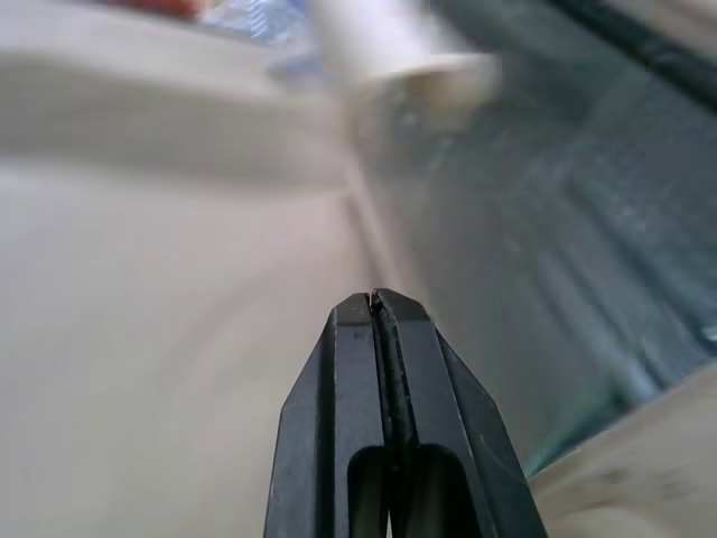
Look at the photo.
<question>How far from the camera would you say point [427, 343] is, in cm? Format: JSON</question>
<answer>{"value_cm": 7.2}</answer>
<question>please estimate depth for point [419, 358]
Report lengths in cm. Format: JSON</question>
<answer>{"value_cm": 6.9}</answer>
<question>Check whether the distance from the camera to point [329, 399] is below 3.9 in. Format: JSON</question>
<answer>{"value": true}</answer>
